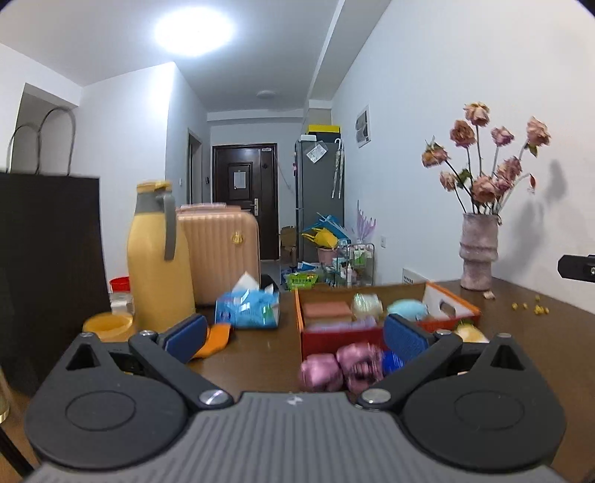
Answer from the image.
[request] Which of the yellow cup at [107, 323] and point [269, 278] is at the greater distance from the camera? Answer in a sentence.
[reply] Point [269, 278] is further away.
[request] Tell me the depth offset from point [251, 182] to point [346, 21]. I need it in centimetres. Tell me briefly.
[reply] Around -317.5 centimeters, I think.
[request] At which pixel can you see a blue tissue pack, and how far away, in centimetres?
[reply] [247, 308], 56.0 centimeters
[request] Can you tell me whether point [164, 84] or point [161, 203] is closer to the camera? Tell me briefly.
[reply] Point [161, 203], I think.
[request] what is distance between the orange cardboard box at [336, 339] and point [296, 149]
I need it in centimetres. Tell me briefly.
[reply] About 312.8 centimeters.
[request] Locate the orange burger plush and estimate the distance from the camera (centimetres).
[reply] There isn't an orange burger plush in this view.
